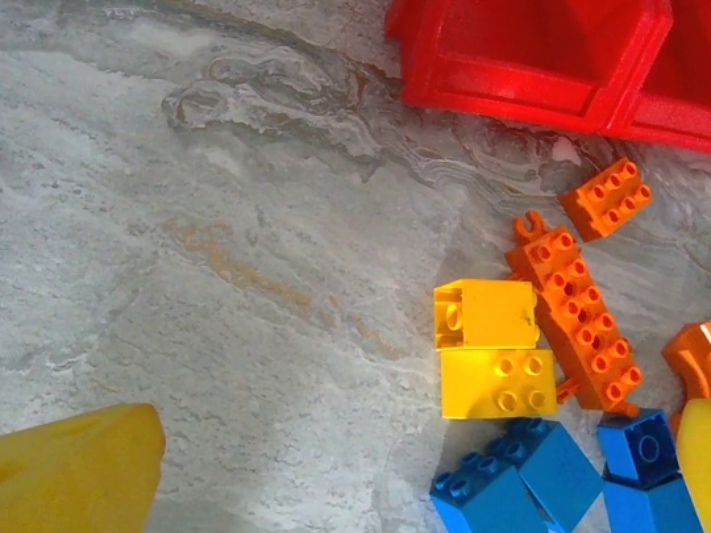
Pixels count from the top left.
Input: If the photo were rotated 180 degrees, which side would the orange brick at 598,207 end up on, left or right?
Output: left
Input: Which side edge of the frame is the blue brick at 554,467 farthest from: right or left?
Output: left
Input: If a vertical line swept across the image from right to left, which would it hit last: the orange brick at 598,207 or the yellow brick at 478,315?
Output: the yellow brick
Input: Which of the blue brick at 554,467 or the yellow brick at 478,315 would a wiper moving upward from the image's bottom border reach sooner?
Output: the blue brick
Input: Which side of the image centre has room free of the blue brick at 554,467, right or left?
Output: left
